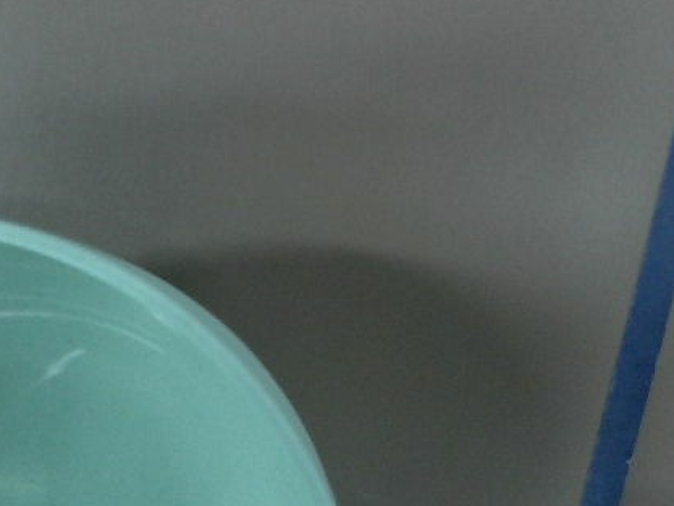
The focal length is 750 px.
Locate the green bowl with one point.
4,463
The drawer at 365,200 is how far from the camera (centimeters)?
The camera can't see the drawer from here.
